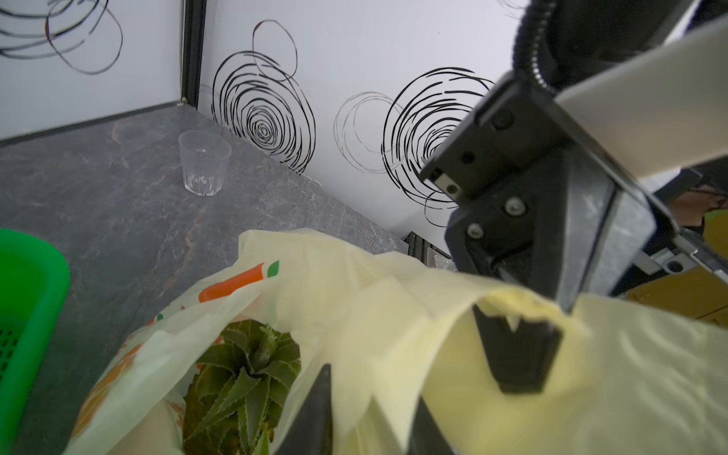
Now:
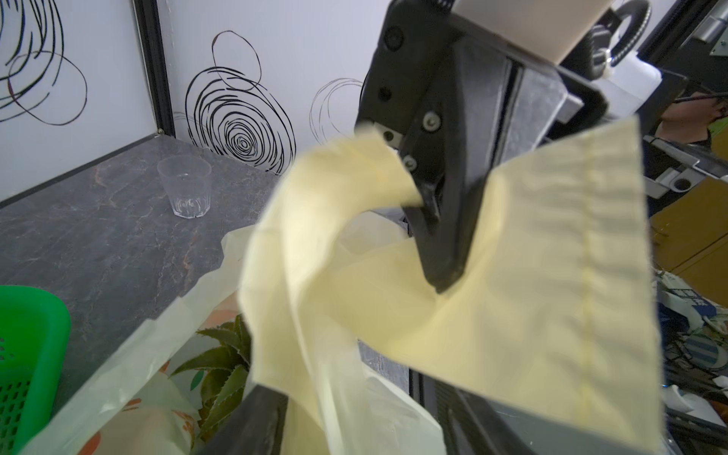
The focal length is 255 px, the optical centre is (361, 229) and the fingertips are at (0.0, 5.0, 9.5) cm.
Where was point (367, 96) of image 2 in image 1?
[449, 154]
